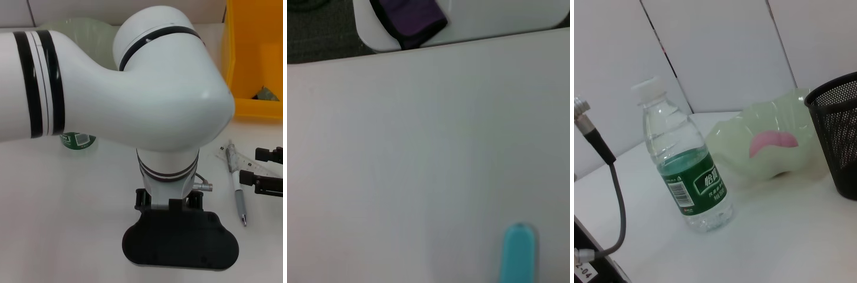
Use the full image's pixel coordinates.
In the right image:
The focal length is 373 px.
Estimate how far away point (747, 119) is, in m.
0.60
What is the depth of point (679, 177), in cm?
39.4
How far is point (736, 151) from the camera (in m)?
0.56
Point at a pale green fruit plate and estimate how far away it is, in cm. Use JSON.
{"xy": [736, 133], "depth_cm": 57.9}
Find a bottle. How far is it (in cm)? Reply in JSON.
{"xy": [686, 176], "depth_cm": 39.4}
